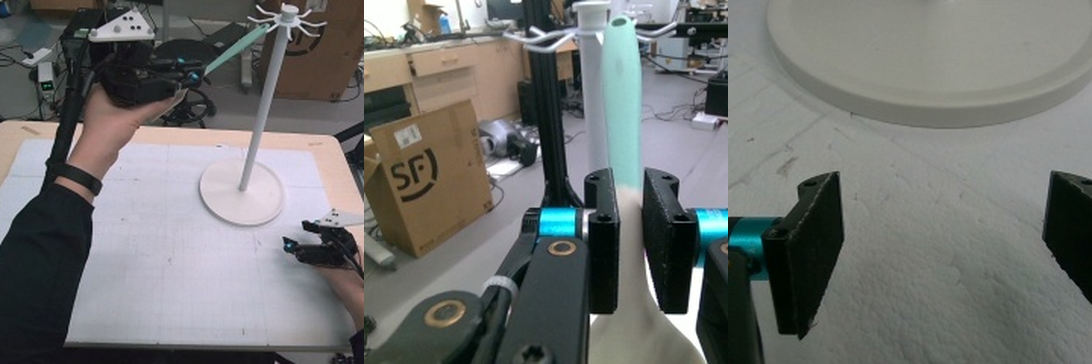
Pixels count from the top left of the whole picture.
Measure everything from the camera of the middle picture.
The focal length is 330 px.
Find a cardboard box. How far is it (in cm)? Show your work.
Pixel: (422, 178)
Endpoints: (373, 209), (477, 137)
Span in the image = sqrt((477 - 373)**2 + (209 - 137)**2) = 126 px
Real span ~ 60.6 cm
Distance = focal length * real span / span in the image = 330 * 60.6 / 126 = 158.7 cm
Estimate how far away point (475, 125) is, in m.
1.74
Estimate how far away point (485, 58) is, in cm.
290.9
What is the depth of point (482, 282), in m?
1.43
